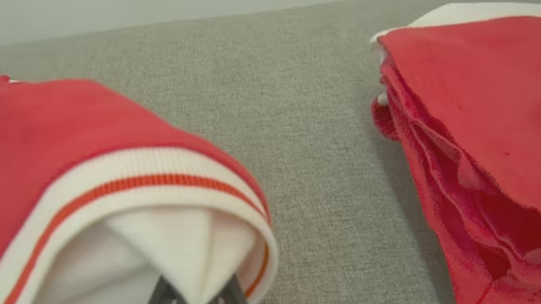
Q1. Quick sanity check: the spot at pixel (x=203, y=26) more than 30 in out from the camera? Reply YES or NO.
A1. NO.

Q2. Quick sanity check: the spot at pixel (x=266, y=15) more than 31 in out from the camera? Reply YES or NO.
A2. NO.

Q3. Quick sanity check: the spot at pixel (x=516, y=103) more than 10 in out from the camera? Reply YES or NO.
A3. NO.

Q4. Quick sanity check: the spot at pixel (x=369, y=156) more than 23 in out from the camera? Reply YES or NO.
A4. NO.

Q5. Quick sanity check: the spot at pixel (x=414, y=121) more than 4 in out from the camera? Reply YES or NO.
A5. YES.

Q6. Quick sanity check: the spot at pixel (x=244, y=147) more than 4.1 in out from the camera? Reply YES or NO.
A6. YES.

